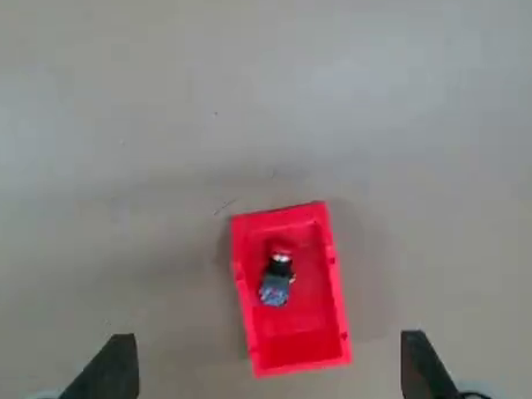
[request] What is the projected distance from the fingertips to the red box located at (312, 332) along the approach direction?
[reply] Approx. 0.387 metres
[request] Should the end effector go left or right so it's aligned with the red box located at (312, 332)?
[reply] Right
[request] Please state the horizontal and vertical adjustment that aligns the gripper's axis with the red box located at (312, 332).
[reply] 0.026 metres right; 0.184 metres down
